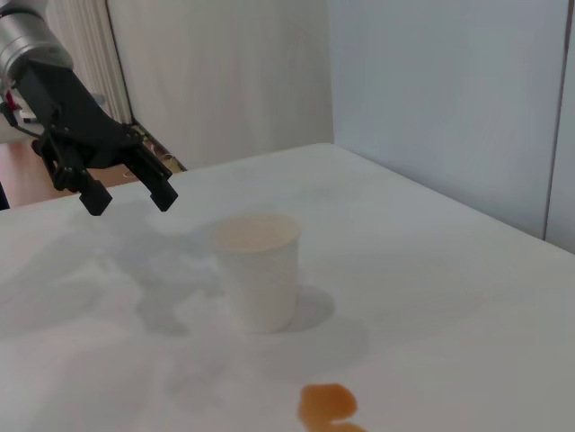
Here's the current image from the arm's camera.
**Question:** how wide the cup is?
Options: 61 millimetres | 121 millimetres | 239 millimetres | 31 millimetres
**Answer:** 61 millimetres

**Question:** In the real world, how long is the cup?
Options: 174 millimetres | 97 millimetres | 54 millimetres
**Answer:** 97 millimetres

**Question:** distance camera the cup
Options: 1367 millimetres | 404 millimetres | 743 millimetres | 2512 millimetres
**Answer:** 404 millimetres

